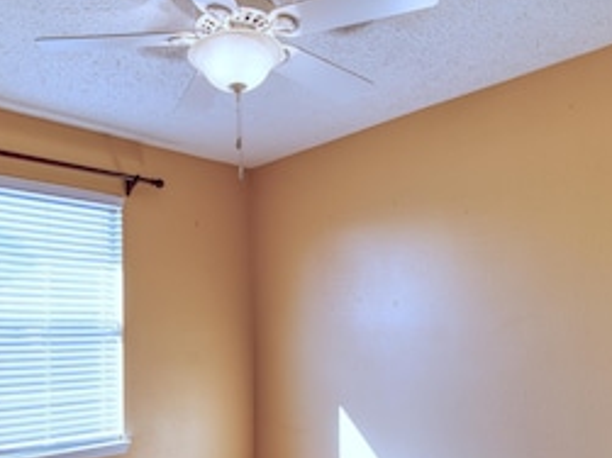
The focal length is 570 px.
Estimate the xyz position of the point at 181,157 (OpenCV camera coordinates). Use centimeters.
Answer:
(-87, -45, 393)

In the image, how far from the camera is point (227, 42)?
1.91 metres

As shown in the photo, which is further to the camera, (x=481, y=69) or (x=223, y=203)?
(x=223, y=203)

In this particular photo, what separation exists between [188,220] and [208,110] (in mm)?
902

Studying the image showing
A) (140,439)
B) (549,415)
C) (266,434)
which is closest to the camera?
(549,415)

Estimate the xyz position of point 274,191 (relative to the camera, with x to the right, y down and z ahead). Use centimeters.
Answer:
(-26, -22, 419)

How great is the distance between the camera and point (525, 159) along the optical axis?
3006mm

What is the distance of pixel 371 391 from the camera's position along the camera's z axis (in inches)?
135

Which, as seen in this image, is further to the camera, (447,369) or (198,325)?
(198,325)

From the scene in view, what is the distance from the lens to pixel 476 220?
313cm

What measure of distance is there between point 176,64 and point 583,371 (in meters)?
2.30

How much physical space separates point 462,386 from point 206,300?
69.8 inches

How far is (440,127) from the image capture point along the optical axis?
335 centimetres

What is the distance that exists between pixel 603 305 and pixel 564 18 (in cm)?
119

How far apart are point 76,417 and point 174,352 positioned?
0.78 meters

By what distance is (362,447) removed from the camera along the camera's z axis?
134 inches

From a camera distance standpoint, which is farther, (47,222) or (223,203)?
(223,203)

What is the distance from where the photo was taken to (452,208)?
3234mm

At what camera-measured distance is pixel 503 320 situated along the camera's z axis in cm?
294

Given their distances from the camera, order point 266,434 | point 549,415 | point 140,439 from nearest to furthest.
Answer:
point 549,415, point 140,439, point 266,434

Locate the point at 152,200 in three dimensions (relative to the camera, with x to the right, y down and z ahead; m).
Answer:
(-1.02, -0.15, 3.69)

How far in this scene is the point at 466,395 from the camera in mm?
3005

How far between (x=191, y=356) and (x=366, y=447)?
1289 mm
